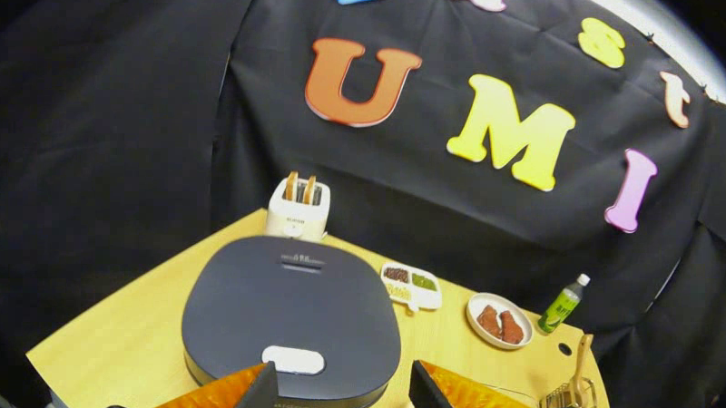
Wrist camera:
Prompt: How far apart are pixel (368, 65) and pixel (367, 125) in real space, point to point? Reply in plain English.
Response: ~19.8 cm

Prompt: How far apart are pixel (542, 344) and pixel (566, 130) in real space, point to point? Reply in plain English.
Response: ~67.1 cm

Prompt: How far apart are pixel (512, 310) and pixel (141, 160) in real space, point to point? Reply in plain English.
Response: ~107.3 cm

